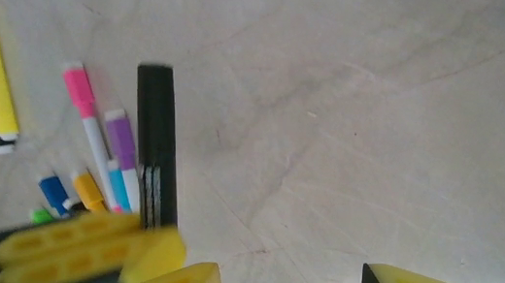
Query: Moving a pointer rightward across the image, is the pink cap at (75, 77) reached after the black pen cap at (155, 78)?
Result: No
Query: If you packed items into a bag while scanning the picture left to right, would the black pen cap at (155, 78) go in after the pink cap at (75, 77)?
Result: Yes
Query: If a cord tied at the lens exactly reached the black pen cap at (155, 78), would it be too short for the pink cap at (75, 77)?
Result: Yes
